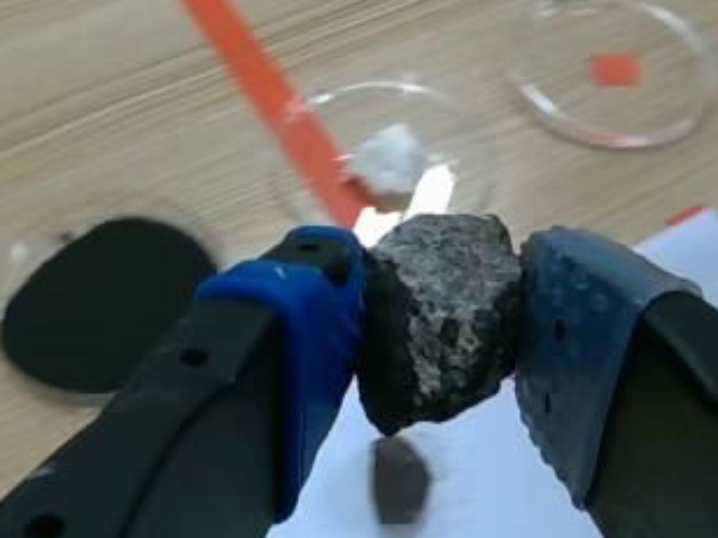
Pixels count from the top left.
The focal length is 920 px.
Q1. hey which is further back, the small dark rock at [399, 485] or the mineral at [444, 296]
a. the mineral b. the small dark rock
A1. b

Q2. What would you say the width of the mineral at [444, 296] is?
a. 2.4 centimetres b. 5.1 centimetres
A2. a

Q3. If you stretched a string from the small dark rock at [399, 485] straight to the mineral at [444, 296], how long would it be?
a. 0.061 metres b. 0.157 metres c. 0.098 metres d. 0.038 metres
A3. b

